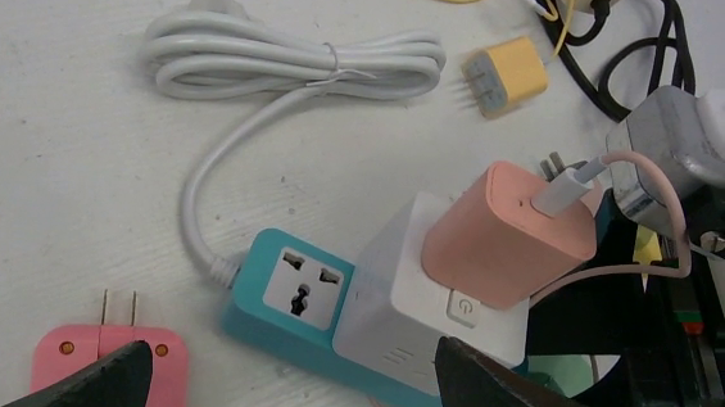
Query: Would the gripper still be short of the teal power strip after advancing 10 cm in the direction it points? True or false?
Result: false
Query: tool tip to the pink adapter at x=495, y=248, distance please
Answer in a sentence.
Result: I estimate 7.2 cm.
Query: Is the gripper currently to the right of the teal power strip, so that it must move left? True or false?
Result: true
